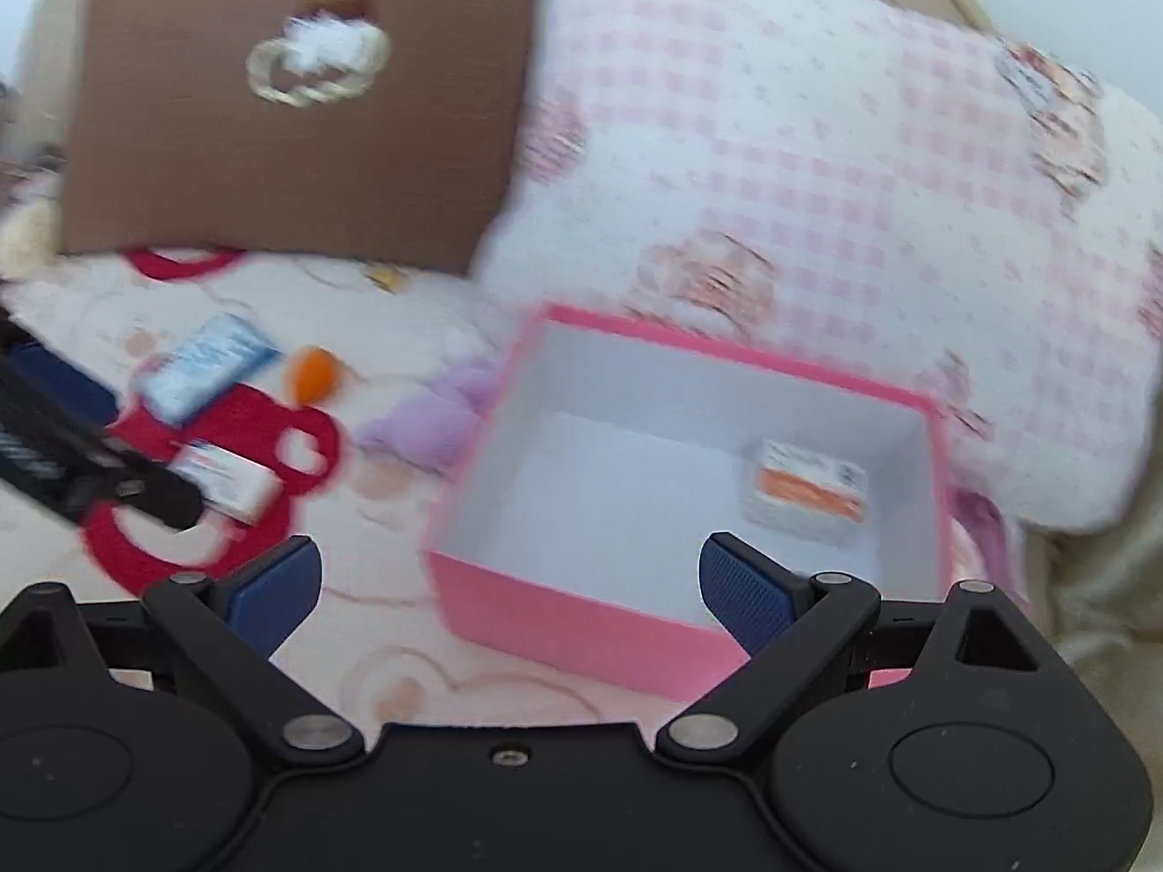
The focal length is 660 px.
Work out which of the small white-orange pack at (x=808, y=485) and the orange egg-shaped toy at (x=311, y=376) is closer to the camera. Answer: Looks like the small white-orange pack.
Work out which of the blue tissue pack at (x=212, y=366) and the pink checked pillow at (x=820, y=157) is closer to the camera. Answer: Looks like the pink checked pillow.
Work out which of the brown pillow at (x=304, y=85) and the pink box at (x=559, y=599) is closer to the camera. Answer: Looks like the pink box.
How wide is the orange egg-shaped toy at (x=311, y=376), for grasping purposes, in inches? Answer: Somewhere near 2.1in.
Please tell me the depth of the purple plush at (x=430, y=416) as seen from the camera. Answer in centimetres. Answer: Looks like 48.0cm.
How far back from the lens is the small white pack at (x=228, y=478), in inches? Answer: I'd estimate 18.2in.
